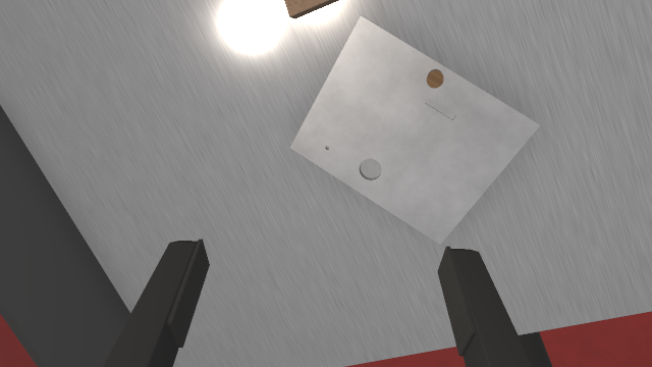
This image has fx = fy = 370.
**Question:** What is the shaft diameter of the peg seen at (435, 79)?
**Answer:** 15 mm

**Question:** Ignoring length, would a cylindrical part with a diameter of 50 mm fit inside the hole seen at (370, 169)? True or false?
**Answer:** false

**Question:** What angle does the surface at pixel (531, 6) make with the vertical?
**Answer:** 90 degrees

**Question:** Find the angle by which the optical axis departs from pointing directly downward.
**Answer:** 24 degrees

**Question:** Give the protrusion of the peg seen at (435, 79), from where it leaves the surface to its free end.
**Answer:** 60 mm

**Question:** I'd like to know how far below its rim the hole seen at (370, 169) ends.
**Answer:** 8 mm

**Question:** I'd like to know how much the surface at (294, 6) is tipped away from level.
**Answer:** 1 degree

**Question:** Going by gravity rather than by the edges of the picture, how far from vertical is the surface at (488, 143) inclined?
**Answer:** 90 degrees

